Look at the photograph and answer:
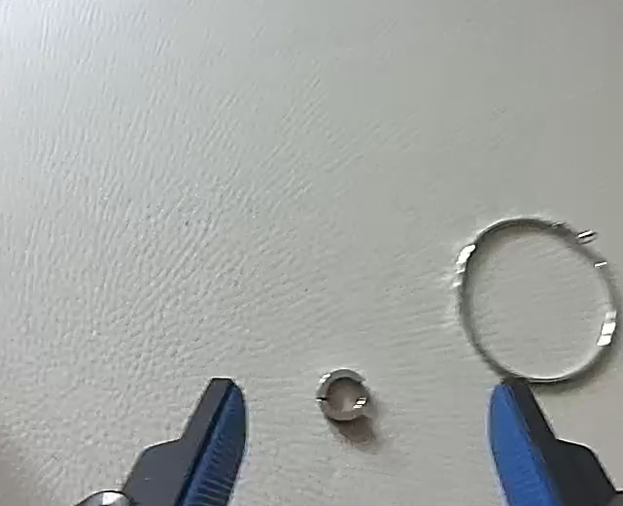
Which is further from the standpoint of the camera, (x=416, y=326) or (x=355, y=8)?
(x=355, y=8)

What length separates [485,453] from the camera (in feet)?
0.463

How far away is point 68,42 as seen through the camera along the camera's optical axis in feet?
0.576

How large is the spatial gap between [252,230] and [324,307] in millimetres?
28

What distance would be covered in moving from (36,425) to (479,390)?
0.112 metres

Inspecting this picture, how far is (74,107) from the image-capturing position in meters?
0.167

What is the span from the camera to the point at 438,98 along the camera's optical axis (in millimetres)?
181

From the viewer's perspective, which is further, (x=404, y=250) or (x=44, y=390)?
(x=404, y=250)

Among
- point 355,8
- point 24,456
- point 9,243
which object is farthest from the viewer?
point 355,8

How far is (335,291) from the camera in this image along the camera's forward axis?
0.154m

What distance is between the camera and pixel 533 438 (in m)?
0.092

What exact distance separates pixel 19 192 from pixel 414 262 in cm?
11.2

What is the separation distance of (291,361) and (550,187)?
9.5 cm

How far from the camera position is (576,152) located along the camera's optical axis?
0.585 ft

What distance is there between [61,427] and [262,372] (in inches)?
2.07

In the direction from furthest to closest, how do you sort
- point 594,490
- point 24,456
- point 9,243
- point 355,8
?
point 355,8 > point 9,243 > point 24,456 > point 594,490

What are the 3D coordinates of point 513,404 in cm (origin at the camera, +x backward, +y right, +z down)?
(-10.2, 3.6, 2.8)

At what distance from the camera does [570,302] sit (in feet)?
0.522

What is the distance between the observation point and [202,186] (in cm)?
16.2

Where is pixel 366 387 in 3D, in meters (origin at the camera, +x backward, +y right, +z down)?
(-0.145, 0.013, 0.033)

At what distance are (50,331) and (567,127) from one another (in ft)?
0.551

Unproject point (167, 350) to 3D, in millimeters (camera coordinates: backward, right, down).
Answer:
(-144, -36, 24)

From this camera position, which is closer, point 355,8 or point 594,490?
point 594,490
